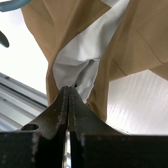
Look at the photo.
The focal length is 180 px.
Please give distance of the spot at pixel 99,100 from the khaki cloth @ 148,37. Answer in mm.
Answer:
Approx. 86 millimeters
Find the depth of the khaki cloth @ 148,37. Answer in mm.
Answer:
Approx. 178 millimeters
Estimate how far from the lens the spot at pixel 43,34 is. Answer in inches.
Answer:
Approx. 9.8 inches
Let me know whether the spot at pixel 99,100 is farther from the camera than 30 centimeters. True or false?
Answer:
False
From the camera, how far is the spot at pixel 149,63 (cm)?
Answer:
Approx. 19.1 centimeters
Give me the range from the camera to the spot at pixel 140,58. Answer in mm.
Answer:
Approx. 192 millimeters
